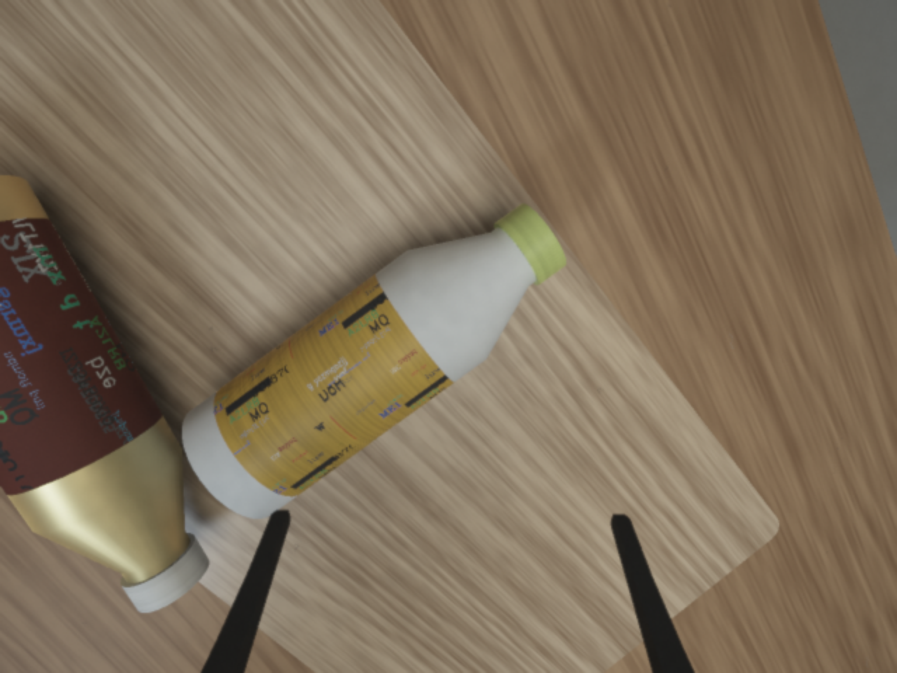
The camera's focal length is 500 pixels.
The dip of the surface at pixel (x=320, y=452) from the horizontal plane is 26 deg.
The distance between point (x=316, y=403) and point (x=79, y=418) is 3.2 in.
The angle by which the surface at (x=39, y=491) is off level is 6 deg.
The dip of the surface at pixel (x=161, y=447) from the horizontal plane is 83 deg.
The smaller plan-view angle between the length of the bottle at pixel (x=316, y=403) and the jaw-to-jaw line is 36 deg.
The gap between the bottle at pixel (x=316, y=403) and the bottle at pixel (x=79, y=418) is 0.5 in.
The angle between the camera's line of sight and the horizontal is 75 deg.
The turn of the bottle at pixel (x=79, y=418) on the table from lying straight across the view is 69 deg.
